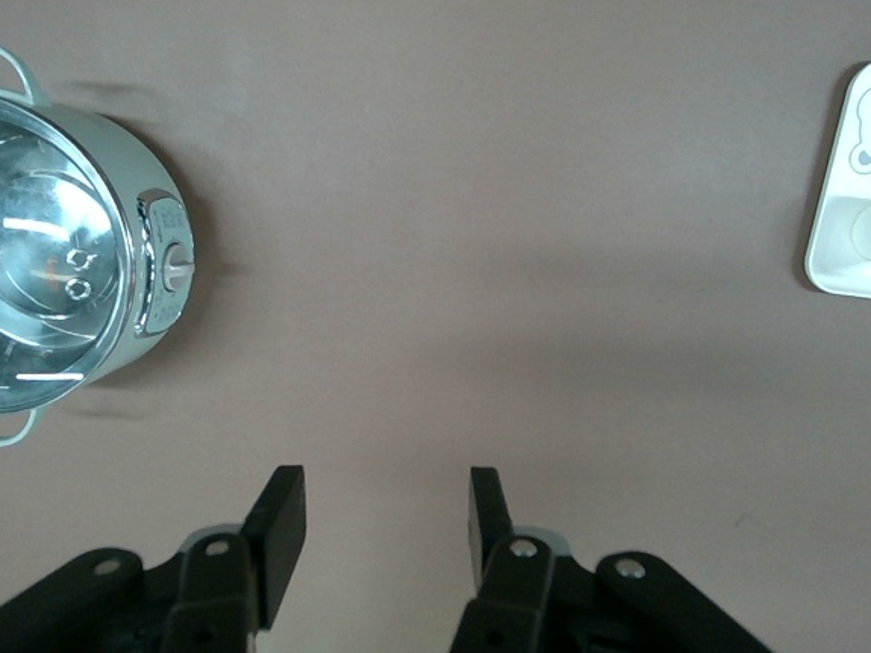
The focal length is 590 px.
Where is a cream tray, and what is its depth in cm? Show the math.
Pixel: (849, 250)
Edge pixels: (852, 78), (852, 296)
Size in pixels = 296 - 78 = 218 px
True size: about 20.7 cm
Distance from the camera = focal length * true size / size in pixels = 590 * 20.7 / 218 = 56.0 cm
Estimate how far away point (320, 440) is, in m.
0.603
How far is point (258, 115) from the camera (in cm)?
54.8
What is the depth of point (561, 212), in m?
0.566
